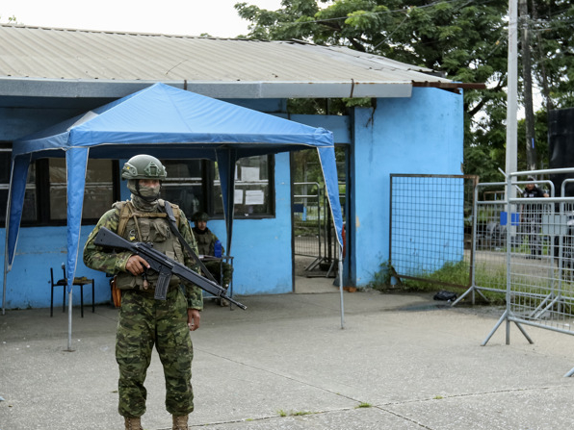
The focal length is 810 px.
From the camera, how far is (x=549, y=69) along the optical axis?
81.7ft

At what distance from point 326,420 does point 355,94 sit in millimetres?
6816

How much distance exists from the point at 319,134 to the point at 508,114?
11.6m

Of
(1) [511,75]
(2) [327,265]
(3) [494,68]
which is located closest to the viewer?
(2) [327,265]

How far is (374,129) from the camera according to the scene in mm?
12730

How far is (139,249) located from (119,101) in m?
4.77

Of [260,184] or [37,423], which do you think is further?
[260,184]

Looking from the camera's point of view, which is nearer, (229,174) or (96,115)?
(96,115)

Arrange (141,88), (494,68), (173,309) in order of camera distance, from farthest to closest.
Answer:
(494,68) > (141,88) > (173,309)

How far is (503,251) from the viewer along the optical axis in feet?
31.3

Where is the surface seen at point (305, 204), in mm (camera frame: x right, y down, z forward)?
(369, -208, 15968)

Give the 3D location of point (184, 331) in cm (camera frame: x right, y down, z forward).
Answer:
(-63, 72, 499)

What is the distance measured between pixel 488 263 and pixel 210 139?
4358 millimetres

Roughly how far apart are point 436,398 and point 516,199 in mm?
2590

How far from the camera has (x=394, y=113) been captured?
12.9m

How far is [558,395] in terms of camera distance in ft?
20.0

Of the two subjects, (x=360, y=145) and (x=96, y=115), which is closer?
(x=96, y=115)

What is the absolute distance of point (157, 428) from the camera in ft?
17.4

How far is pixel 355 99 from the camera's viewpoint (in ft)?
73.0

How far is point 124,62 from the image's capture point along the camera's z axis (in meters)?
11.5

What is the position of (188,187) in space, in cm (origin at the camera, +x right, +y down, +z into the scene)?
(-144, -41, 1189)

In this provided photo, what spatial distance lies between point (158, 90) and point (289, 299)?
3.87 meters

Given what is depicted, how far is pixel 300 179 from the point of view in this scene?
20.0 metres
